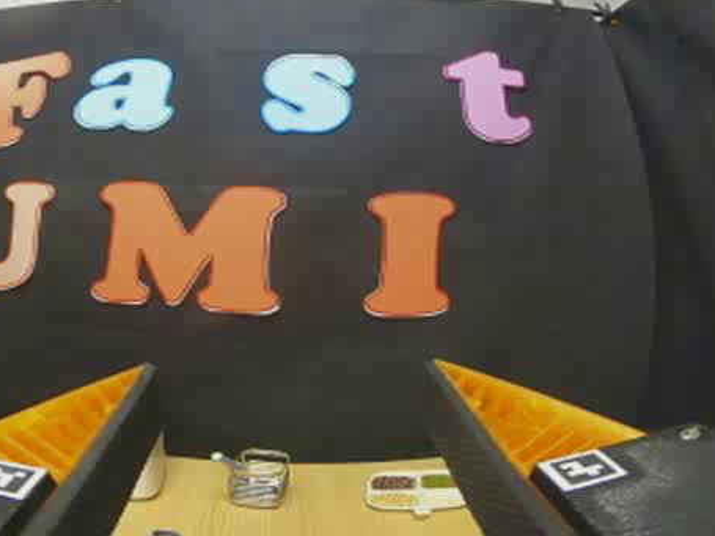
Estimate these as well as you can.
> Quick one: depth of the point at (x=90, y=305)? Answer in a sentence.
I'd estimate 97.3 cm.
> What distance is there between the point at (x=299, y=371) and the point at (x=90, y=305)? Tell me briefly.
Around 46.3 cm, point to point.
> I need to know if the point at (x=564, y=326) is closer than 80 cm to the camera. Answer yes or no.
No
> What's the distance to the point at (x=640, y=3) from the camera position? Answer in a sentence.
The point at (x=640, y=3) sits about 112.2 cm away.
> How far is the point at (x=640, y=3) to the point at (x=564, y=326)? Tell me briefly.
103.5 cm or so.
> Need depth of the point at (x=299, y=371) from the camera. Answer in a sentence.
It's 103.2 cm away.
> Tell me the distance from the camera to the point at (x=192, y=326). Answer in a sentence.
I'd estimate 100.2 cm.
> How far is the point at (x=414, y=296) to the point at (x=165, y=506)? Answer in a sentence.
My estimate is 67.5 cm.
